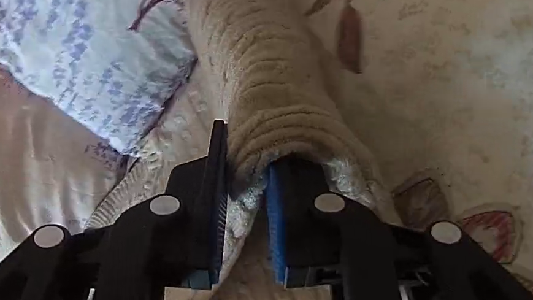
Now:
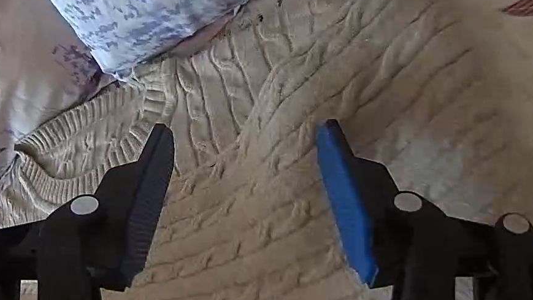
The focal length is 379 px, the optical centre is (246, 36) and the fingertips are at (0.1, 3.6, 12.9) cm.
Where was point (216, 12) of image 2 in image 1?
[166, 88]
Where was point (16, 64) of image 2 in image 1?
[63, 166]
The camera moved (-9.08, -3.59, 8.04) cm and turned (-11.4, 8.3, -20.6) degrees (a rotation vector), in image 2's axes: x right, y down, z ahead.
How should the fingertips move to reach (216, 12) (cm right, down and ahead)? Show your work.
Match in image 1: (166, 88)
Lens distortion: small
Without the rotation = (166, 88) rotated by (11.4, -8.3, 20.6) degrees = (107, -29)
Parallax in x = 107 - 216 = -109 px
Pixels from centre = 107 - 246 = -139 px
Depth = (focal length · move right - pixels from centre · move ahead) / parallax = (379 · (-9.08) - (-139) · 8.04) / (-109) = (-3441.32 - (-1117.56)) / (-109) = -2323.76 / (-109) = 21.3 cm
Right of the camera = (x - centre x) · depth / focal length = (216 - 246) · 21.3 / 379 = -1.7 cm
Down from the camera = (y - centre y) · depth / focal length = (12 - 36) · 21.3 / 379 = -1.3 cm
From the fingertips = (right, down, depth) - fingertips = (-1.7, -1.3, 21.3) - (0.1, 3.6, 12.9) = (-1.8, -4.9, 8.4) cm
Between the fingers? no
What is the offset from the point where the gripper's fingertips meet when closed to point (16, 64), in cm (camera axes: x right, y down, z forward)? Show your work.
Match in image 1: (63, 166)
Lens distortion: too large to triangulate
Depth ≈ 24.7 cm
Right of the camera ≈ -17.3 cm
Down from the camera ≈ 2.1 cm
From the fingertips = (right, down, depth) - fingertips = (-17.3, 2.1, 24.7) - (0.1, 3.6, 12.9) = (-17.4, -1.5, 11.8) cm
Between the fingers? no
